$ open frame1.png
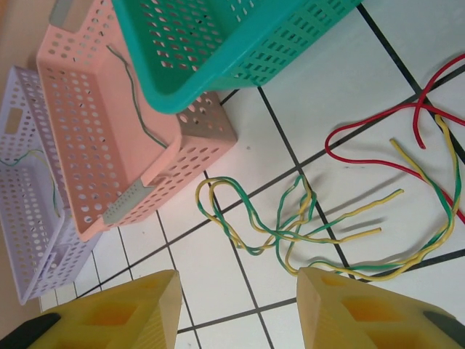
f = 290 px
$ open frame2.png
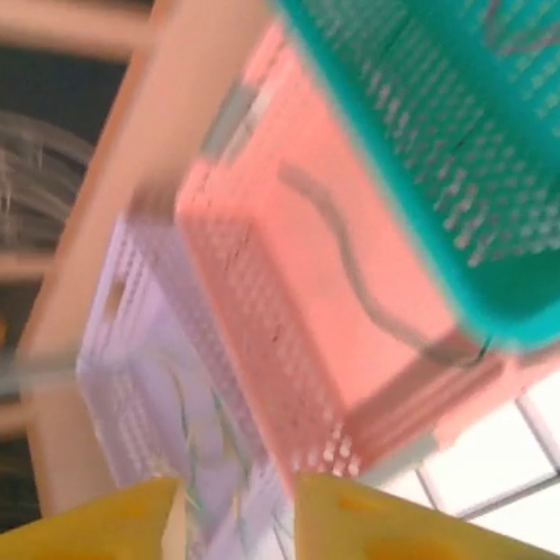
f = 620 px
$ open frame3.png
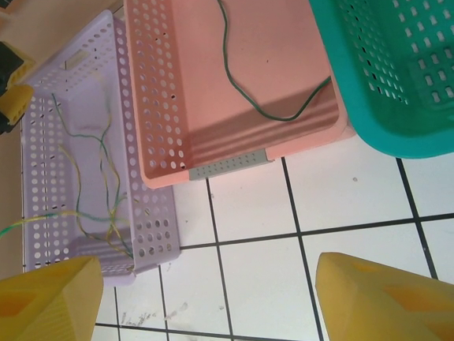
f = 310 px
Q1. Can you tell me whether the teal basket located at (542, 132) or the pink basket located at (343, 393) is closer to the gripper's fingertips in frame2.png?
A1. the teal basket

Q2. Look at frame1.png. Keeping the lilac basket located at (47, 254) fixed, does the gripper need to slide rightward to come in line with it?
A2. no

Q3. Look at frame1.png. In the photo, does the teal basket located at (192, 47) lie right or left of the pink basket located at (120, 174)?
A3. right

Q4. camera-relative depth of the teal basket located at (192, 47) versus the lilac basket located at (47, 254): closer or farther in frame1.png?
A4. closer

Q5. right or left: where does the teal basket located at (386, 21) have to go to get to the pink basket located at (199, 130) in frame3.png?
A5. left

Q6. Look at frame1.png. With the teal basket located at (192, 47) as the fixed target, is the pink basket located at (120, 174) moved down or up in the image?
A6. up

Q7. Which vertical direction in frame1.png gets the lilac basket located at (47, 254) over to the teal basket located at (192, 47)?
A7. up

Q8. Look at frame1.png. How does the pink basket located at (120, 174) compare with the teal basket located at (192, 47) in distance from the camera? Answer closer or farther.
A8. farther

